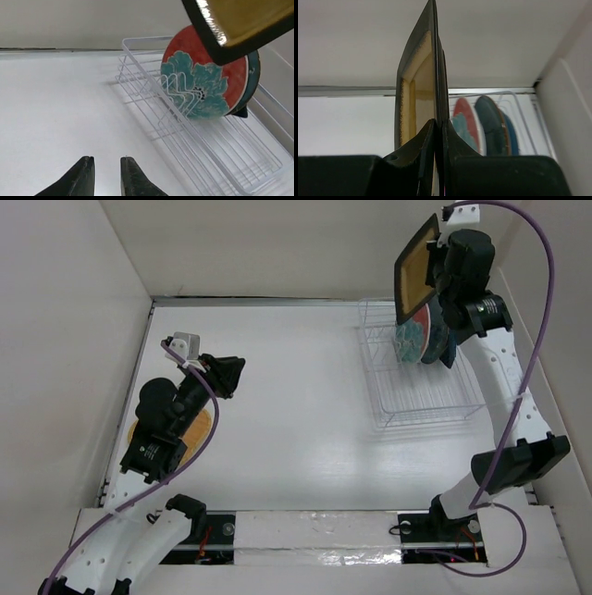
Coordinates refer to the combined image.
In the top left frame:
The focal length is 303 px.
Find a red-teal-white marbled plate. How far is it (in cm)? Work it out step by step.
Position in the image: (202, 83)
Edges: (161, 60), (251, 95)
Span in the image = √((251 − 161)² + (95 − 60)²) = 97 px
True span ≈ 22.6 cm
Depth = focal length × true span / span in the image = 303 × 22.6 / 97 = 70.6 cm
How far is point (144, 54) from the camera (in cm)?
85.8
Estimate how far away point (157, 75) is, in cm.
80.9
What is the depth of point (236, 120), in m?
0.809
